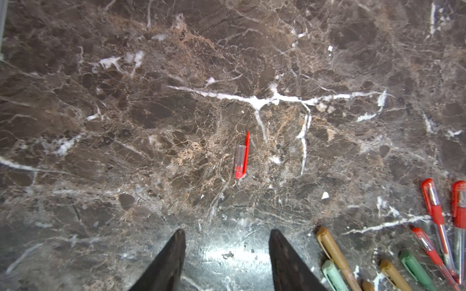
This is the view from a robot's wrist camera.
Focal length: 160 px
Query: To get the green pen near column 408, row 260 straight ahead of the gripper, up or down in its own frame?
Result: Down
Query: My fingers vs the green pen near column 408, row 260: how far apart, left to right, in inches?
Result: 9.9 in to the right
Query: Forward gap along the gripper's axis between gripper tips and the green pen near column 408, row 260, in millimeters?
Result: Approximately 71 mm
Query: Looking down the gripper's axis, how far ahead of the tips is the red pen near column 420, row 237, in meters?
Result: Approximately 0.088 m
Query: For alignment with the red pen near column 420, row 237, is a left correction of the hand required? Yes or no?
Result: No
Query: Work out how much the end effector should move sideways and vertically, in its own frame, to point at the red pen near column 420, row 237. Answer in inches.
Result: 10.7 in to the right and 4.9 in down
